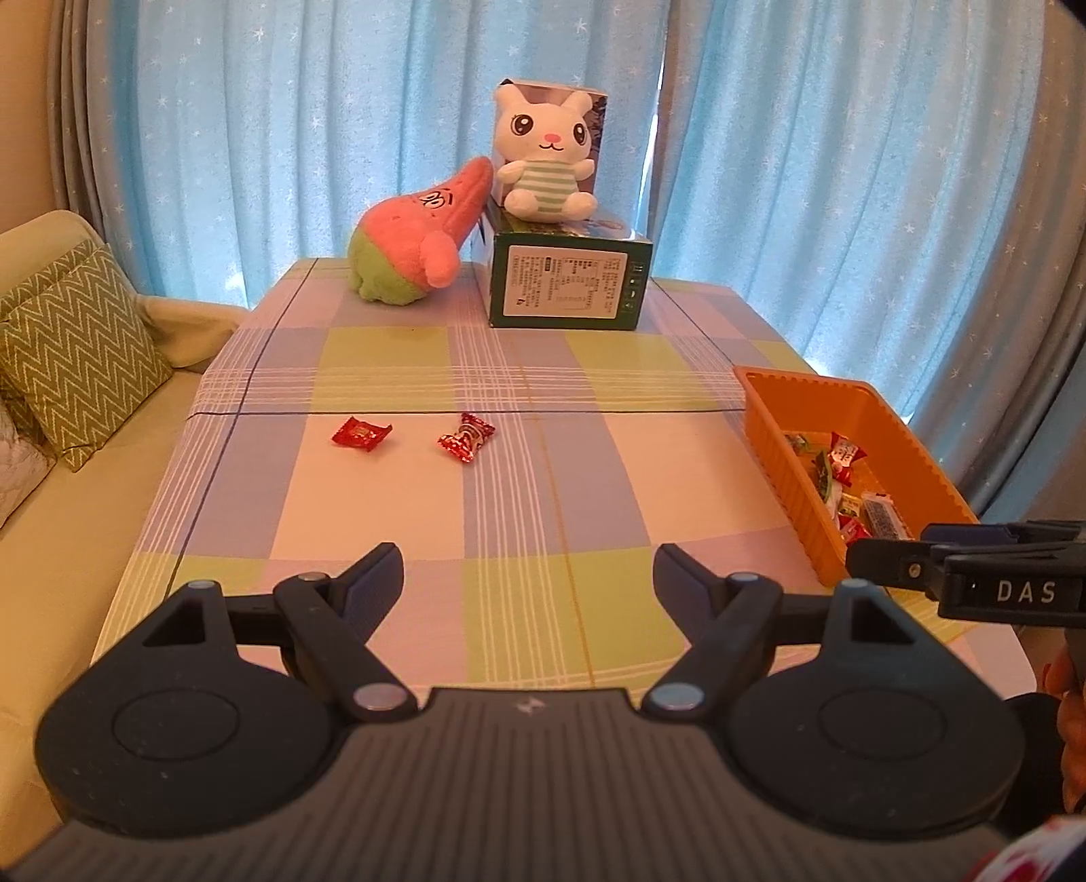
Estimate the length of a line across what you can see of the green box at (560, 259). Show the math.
Actual span ≈ 13.8 cm
Edge pixels: (553, 328), (564, 222)
Span in pixels = √((564 − 553)² + (328 − 222)²) = 107 px
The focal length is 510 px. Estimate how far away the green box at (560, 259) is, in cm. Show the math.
Distance from the camera = focal length × actual span ÷ span in pixels = 510 × 13.8 ÷ 107 = 65.8 cm
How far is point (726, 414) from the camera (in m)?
0.553
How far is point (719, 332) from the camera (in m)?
0.724
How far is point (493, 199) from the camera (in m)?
0.685
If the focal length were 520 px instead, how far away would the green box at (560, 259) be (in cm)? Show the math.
Distance from the camera = focal length × actual span ÷ span in pixels = 520 × 13.8 ÷ 107 = 67.1 cm
